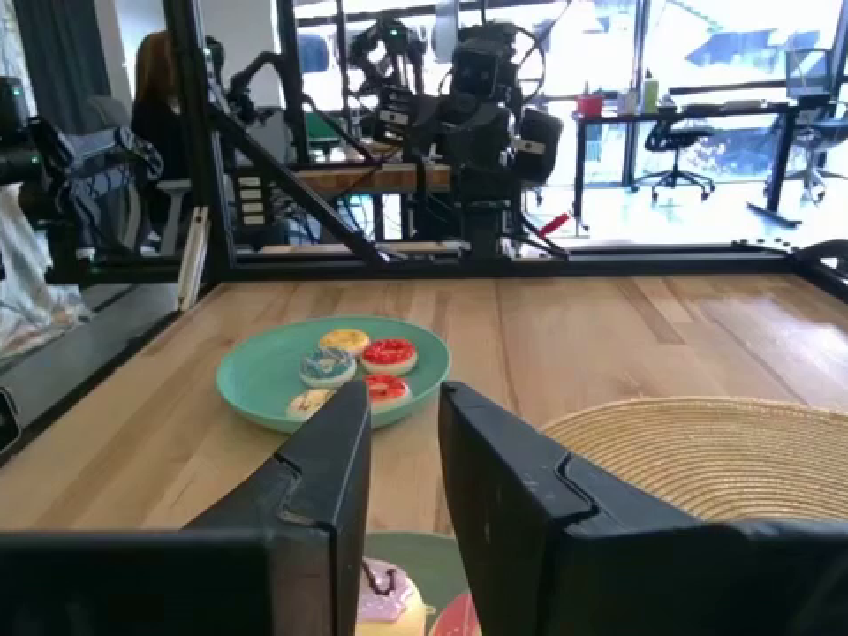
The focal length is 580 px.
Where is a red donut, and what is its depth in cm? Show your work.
Position in the image: (391, 354)
Opposite edges: (363, 356), (416, 356)
Size in the image = 416 - 363 = 53 px
True size ≈ 4.5 cm
Distance from the camera = focal length × true size / size in the image = 580 × 4.5 / 53 = 49.2 cm
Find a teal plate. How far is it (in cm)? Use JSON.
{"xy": [258, 371], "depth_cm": 51.8}
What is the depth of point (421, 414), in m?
0.45
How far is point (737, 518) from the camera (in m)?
0.32
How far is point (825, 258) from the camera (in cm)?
65.6
